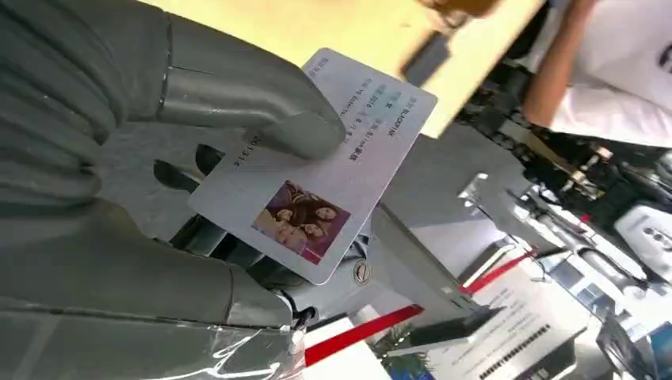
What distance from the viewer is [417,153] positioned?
228.8 cm

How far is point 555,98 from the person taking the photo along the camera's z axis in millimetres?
807

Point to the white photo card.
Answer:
[317, 169]
